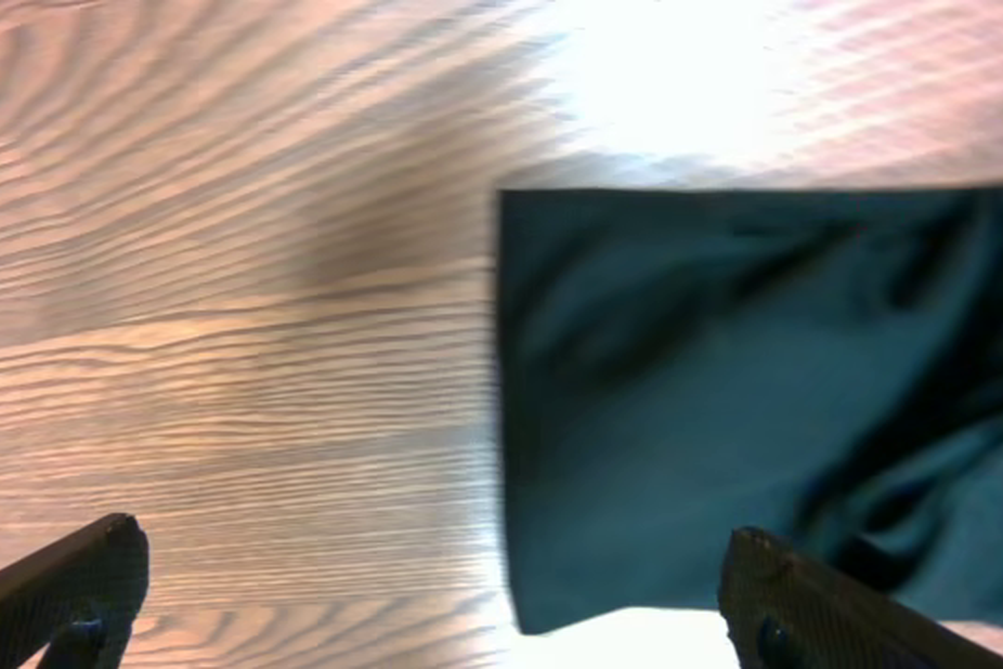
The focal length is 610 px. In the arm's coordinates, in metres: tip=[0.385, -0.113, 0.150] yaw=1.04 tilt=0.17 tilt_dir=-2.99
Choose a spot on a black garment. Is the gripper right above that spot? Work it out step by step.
Black garment: pixel (764, 342)
Spot straight below the gripper: (479, 295)
Gap right in the image ~ 0.097 m
Gap up in the image ~ -0.003 m
Image right, in the arm's axes = (cos(yaw), sin(yaw)) = (cos(1.04), sin(1.04)) = (0.506, 0.862)
Image up, in the arm's axes = (-sin(yaw), cos(yaw)) = (-0.862, 0.506)
Move = gap right * image right + gap up * image up = 0.097 * (0.506, 0.862) + (-0.003) * (-0.862, 0.506) = (0.052, 0.082) m
Goal = tip + move = (0.385, -0.113) + (0.052, 0.082) = (0.437, -0.031) m
Length of the move = sqrt(0.052**2 + 0.082**2) = 0.097 m
Lined up (within 0.02 m)? 0.097 >= 0.02, so no
